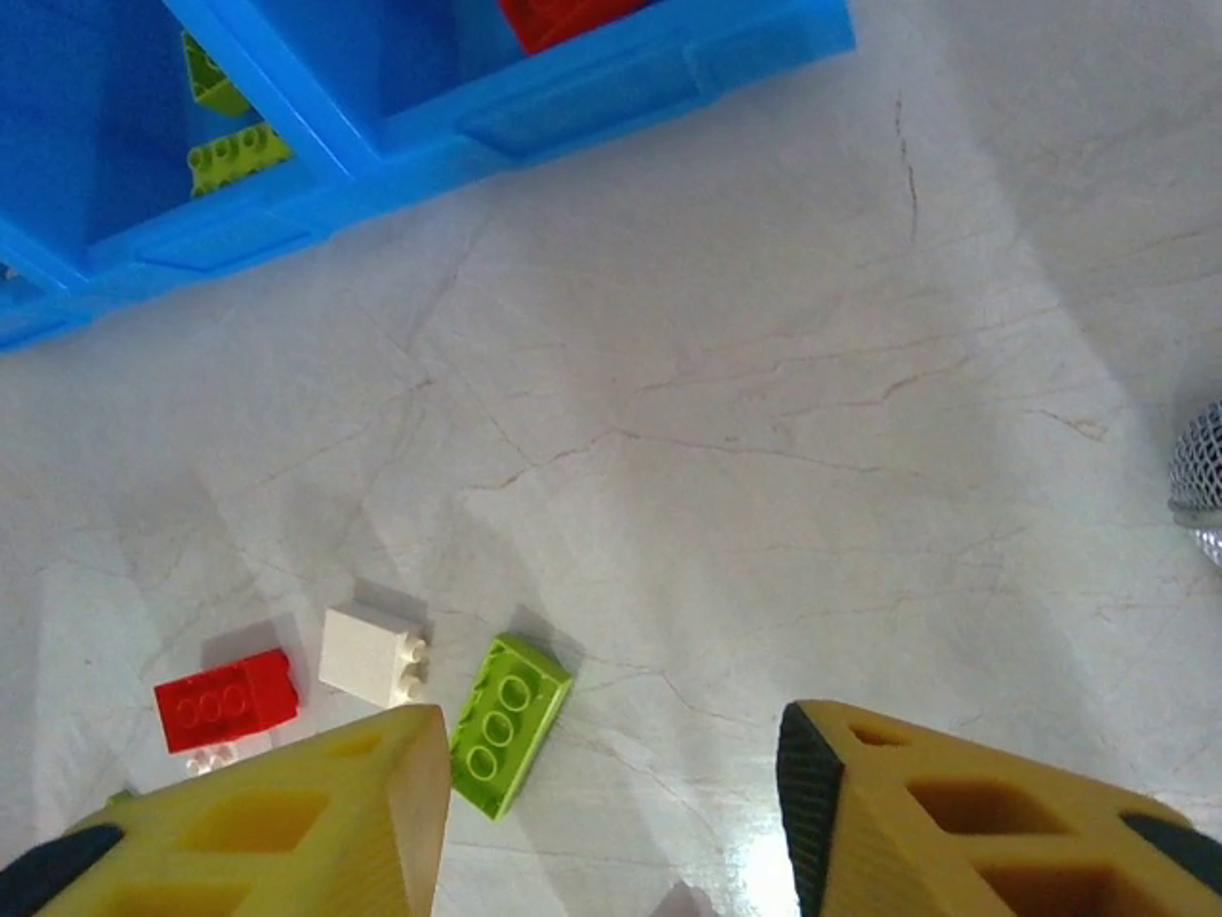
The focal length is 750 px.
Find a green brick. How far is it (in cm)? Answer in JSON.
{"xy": [508, 723], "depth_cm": 27.4}
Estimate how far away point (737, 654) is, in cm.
25.1
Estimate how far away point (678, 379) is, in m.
0.26
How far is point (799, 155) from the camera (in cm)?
23.7
